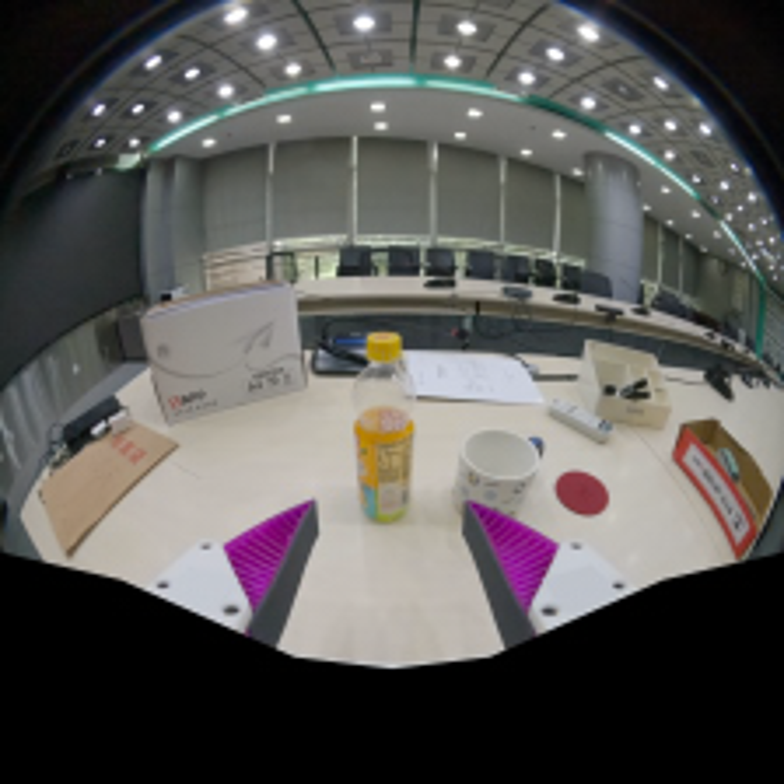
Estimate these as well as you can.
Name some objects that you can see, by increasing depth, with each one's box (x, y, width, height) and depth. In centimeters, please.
orange juice bottle: [354, 332, 62, 190]; 26.4 cm
red round coaster: [556, 472, 53, 42]; 34.8 cm
white mug: [452, 430, 90, 84]; 38.5 cm
white remote control: [550, 399, 62, 45]; 49.9 cm
white cardboard box: [140, 284, 168, 140]; 51.1 cm
beige storage box: [578, 340, 94, 87]; 55.6 cm
white paper sheet: [406, 350, 136, 52]; 66.5 cm
black office chair: [581, 270, 31, 28]; 289.8 cm
black office chair: [336, 245, 38, 31]; 449.6 cm
black office chair: [466, 252, 31, 28]; 450.4 cm
black office chair: [388, 245, 32, 31]; 454.9 cm
black office chair: [424, 248, 31, 28]; 479.3 cm
black office chair: [500, 256, 32, 28]; 492.9 cm
black office chair: [536, 259, 20, 28]; 521.2 cm
black office chair: [560, 262, 21, 28]; 531.2 cm

